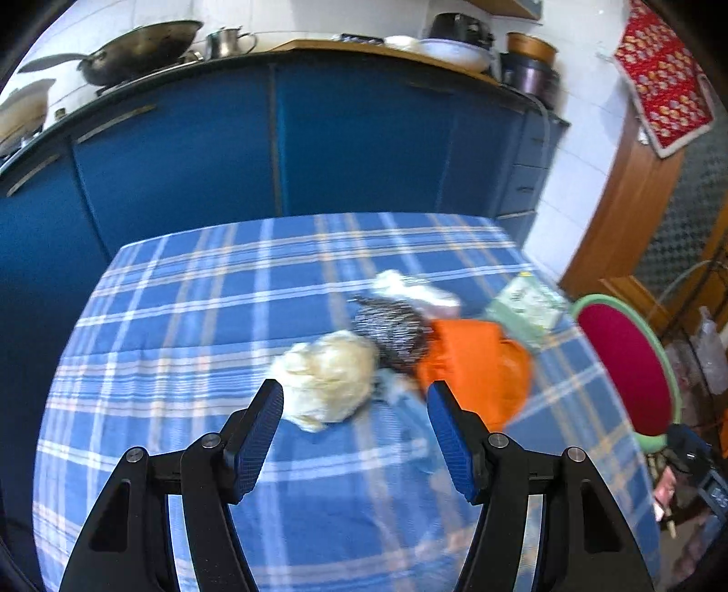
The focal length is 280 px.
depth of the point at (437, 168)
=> 0.671 m
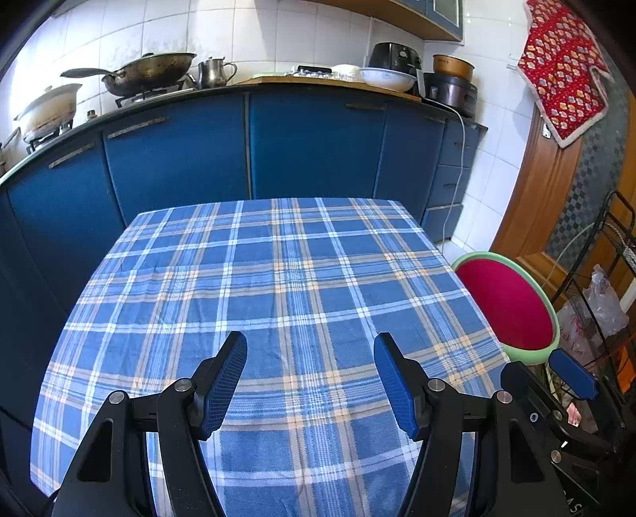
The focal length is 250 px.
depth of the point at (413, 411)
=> 0.065 m
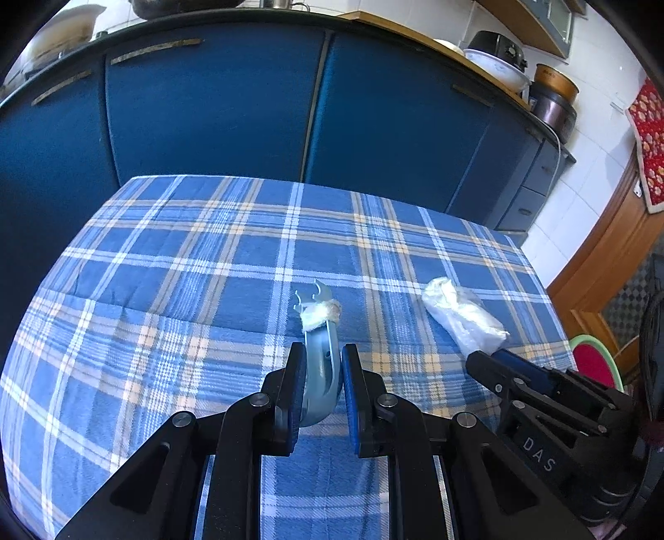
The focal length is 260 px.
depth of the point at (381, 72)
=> 0.342 m
